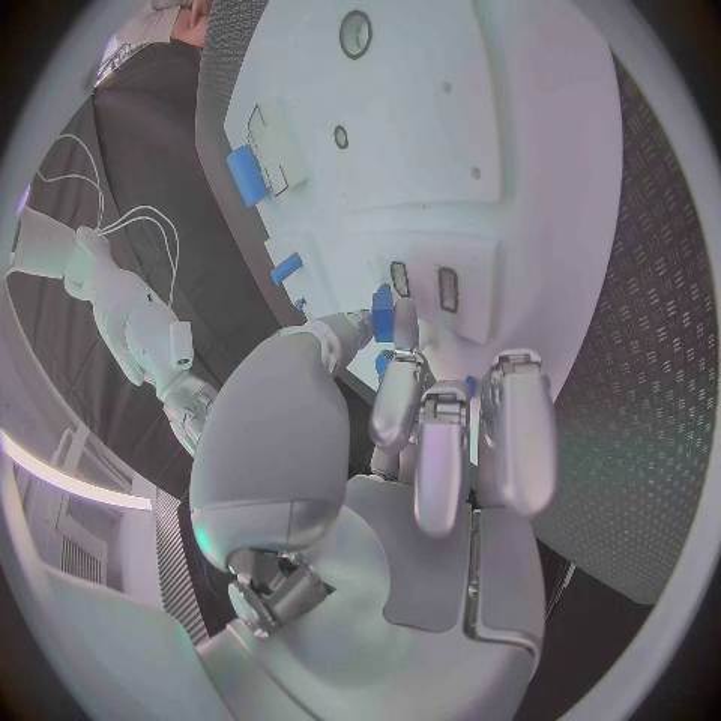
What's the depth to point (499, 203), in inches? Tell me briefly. 2.6 in from the camera.
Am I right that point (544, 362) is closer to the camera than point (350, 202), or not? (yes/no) Yes
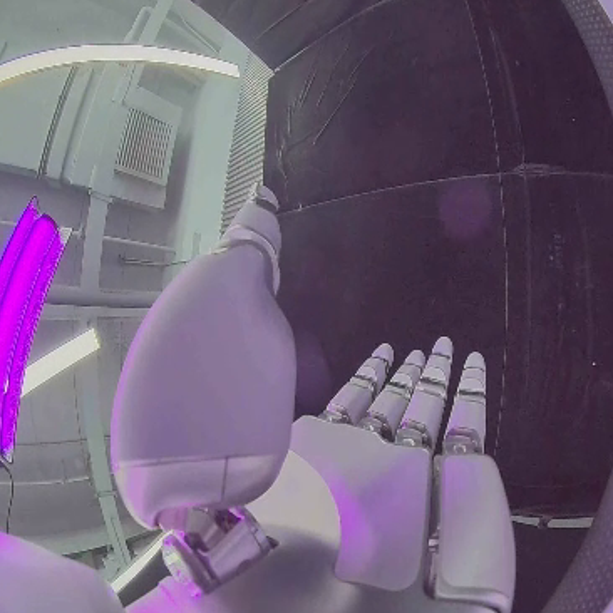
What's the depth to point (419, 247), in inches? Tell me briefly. 24.0 in from the camera.
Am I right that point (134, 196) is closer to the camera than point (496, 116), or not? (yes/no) No
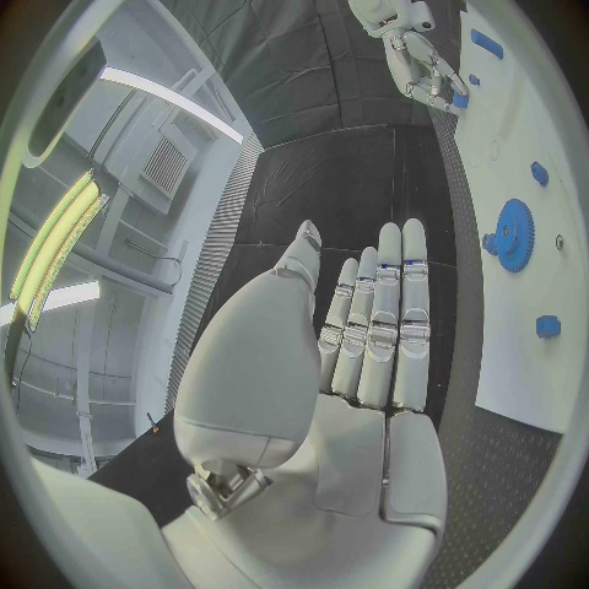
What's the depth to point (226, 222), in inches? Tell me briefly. 48.2 in from the camera.
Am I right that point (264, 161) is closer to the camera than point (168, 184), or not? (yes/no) Yes
